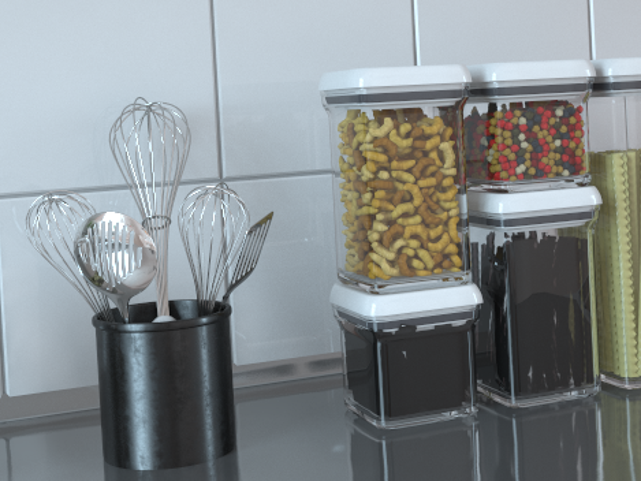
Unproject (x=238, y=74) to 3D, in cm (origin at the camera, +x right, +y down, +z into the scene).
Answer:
(-7, -14, 104)

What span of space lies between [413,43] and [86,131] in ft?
1.00

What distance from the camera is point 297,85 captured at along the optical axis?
1.05m

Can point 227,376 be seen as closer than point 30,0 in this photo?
Yes

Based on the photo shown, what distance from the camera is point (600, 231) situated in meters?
0.96

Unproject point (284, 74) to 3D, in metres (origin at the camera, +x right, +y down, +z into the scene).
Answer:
(-0.03, -0.14, 1.05)

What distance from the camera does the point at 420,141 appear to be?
87cm

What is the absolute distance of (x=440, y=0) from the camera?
1.09 metres

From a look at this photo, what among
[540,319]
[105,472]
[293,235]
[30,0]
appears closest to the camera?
[105,472]

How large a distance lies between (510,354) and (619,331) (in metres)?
0.10

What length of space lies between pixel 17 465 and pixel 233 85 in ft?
1.18

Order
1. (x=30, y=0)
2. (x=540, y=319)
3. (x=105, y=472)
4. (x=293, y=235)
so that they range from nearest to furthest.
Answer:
(x=105, y=472) < (x=540, y=319) < (x=30, y=0) < (x=293, y=235)

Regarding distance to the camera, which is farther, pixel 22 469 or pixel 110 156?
pixel 110 156

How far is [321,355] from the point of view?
108cm

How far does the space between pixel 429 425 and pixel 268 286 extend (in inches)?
9.2

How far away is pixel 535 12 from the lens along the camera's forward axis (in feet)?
3.69

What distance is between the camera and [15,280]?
991mm

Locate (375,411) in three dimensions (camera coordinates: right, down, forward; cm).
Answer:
(4, 12, 89)

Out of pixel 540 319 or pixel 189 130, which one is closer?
pixel 540 319

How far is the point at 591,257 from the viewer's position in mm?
927

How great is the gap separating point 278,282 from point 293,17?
23 cm

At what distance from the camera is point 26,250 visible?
0.99 metres

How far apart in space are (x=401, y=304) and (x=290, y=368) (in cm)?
23
